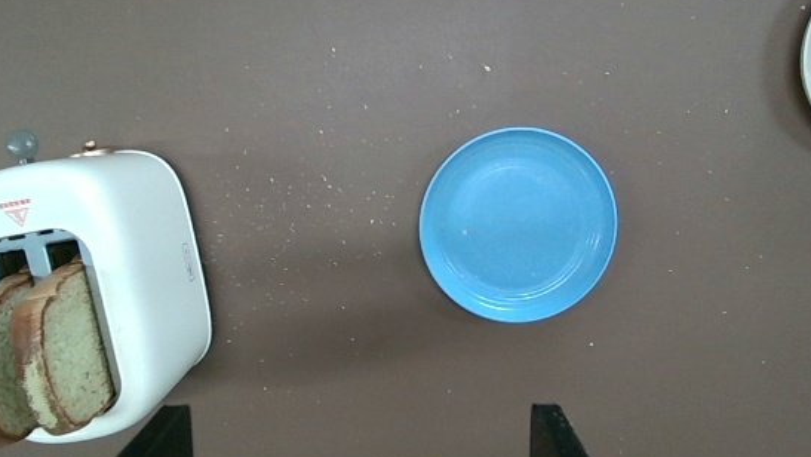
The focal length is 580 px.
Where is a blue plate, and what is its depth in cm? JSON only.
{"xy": [518, 211], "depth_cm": 58.9}
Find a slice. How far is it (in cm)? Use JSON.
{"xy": [60, 355], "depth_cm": 38.6}
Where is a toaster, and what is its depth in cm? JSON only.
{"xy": [108, 206], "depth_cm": 43.7}
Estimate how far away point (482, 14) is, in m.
0.572
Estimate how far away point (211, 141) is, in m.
0.582
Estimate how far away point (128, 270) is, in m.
0.442
